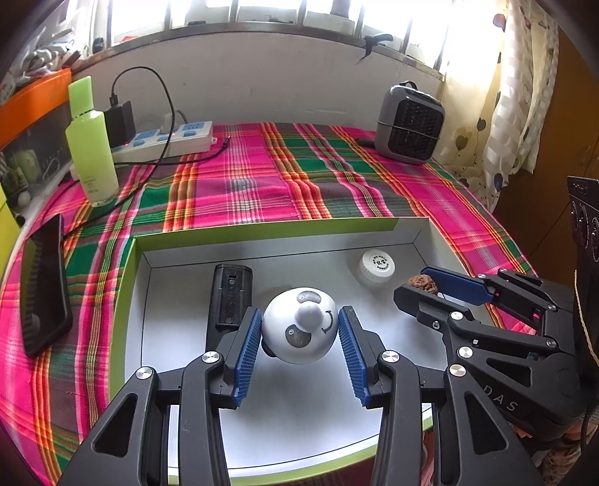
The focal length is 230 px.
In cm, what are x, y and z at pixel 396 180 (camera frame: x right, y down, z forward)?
(13.9, -10.6, 29.7)

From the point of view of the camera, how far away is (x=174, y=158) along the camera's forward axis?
0.266m

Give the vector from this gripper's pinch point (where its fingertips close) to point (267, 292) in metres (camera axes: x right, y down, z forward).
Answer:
(-0.022, -0.008, 0.025)

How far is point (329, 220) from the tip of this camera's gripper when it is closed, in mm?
69

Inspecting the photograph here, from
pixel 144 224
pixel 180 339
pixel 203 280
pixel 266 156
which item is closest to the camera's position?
pixel 180 339

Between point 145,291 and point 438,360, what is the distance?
0.716ft

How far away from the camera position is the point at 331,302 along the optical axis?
12.2cm

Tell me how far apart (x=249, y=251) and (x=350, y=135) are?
1.160ft

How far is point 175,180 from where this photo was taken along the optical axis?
0.231 m

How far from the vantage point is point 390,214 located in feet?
0.787

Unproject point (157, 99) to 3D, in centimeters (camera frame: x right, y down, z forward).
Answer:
(-29.7, -32.4, 33.0)

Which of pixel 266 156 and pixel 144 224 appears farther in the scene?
pixel 266 156

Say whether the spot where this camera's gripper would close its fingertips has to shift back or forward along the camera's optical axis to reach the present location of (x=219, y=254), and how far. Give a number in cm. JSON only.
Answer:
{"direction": "forward", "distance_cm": 2.9}

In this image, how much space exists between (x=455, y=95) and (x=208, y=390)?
0.764m

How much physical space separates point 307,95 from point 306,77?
4.3 centimetres

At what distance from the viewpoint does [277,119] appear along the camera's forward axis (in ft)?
1.495

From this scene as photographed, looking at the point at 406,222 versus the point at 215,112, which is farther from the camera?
the point at 215,112

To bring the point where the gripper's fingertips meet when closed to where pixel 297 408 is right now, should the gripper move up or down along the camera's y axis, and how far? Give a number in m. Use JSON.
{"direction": "down", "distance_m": 0.052}

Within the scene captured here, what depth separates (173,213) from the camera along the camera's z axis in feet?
0.639

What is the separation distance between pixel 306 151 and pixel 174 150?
191 millimetres

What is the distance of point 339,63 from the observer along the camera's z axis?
0.379 meters

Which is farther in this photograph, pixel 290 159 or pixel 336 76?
pixel 336 76

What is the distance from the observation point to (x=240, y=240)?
155 millimetres

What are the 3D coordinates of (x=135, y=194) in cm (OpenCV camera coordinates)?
(-18.8, -6.8, 20.9)

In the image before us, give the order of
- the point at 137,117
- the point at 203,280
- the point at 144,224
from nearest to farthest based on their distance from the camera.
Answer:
1. the point at 203,280
2. the point at 144,224
3. the point at 137,117

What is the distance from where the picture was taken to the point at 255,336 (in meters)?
0.103

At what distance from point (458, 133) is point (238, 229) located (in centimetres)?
67.0
